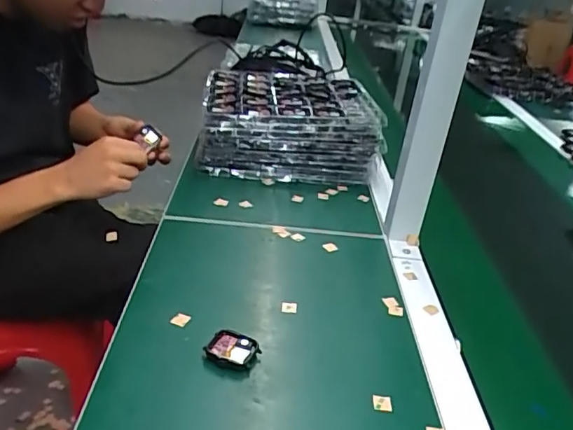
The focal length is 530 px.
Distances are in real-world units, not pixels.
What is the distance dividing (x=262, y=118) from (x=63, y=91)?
1.374 feet

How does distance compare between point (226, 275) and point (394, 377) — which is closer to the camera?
point (394, 377)

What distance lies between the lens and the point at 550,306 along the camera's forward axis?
59.85 inches

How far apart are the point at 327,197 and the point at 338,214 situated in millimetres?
56

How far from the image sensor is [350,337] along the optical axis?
54.9 cm

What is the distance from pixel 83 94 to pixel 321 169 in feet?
1.713

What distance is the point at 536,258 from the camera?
4.740 ft

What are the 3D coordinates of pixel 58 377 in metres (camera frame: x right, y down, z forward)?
(-0.586, 0.417, 1.371)

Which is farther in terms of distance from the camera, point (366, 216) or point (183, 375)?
point (366, 216)

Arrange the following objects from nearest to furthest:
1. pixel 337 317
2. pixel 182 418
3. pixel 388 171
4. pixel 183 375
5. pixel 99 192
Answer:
pixel 182 418
pixel 183 375
pixel 337 317
pixel 99 192
pixel 388 171

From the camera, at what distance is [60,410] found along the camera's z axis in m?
1.299

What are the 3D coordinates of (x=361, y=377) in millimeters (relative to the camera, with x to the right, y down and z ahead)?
(70, 152, 501)

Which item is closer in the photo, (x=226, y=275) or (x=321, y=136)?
(x=226, y=275)

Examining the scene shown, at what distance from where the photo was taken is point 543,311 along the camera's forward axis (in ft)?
5.041

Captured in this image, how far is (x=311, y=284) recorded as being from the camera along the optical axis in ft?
2.041

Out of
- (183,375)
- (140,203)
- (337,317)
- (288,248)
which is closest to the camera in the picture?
(183,375)

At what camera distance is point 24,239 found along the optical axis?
83.9 centimetres

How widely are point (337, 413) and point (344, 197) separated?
413mm

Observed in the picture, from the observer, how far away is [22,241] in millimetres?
843

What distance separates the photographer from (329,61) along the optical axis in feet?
5.987

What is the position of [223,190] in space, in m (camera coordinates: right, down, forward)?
(-0.094, -0.036, 0.791)

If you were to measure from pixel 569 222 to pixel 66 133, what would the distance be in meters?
1.261

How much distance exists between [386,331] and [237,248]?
0.214 metres
